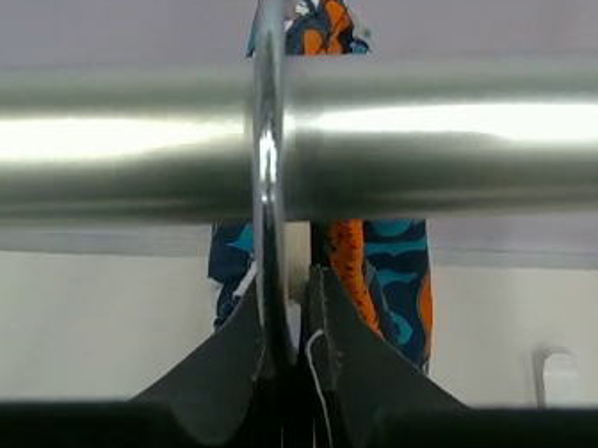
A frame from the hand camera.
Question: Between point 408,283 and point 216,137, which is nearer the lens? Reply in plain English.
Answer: Point 216,137 is nearer.

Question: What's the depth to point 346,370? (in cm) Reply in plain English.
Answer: 8.9 centimeters.

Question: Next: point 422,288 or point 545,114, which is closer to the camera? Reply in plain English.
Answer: That's point 545,114.

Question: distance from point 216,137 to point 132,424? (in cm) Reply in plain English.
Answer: Looks like 5.0 centimeters.

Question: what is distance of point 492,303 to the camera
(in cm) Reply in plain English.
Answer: Somewhere near 65.3 centimeters.

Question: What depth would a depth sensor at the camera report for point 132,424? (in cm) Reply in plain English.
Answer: About 3.4 centimeters from the camera.

